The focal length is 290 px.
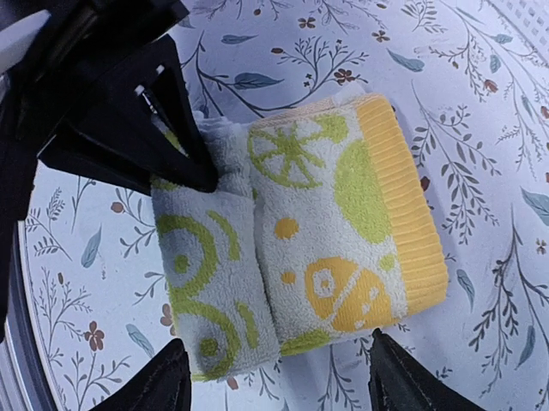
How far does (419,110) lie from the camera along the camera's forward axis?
0.16 m

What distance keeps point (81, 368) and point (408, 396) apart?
0.639ft

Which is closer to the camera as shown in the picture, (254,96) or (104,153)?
(104,153)

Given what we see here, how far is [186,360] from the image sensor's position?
0.09m

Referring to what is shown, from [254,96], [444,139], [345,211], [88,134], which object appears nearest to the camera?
[88,134]

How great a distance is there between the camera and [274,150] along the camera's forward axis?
0.15 m

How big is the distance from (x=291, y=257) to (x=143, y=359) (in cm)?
10.8

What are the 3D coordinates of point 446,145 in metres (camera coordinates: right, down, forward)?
(0.102, -0.035, 0.151)

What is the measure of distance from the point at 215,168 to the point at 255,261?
0.05 metres

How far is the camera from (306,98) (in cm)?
16.9

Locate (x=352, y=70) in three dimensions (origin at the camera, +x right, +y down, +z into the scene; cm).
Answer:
(5.0, -8.6, 17.1)

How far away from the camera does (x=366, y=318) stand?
0.12m

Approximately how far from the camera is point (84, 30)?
0.212 feet

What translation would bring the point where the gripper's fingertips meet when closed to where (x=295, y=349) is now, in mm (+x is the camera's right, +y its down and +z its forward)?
(8, 14, 27)

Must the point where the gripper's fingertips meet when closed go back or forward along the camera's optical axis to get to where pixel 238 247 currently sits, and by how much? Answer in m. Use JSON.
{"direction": "forward", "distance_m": 0.032}

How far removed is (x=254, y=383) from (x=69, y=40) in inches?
6.62

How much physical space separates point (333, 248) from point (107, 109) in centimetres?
10.5

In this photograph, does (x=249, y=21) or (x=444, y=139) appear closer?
(x=444, y=139)

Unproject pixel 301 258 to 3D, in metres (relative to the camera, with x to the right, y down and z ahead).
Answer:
(0.011, 0.024, 0.129)

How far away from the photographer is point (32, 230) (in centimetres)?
17.4

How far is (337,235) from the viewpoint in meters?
0.13

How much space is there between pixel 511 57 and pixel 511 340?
208 millimetres

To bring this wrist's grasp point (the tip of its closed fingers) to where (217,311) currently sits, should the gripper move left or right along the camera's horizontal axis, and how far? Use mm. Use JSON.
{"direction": "left", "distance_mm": 24}

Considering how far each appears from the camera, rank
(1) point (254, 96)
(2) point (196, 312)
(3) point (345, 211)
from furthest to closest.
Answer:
(1) point (254, 96), (3) point (345, 211), (2) point (196, 312)

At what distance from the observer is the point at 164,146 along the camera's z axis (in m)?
0.11

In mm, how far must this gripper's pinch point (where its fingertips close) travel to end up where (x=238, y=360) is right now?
24
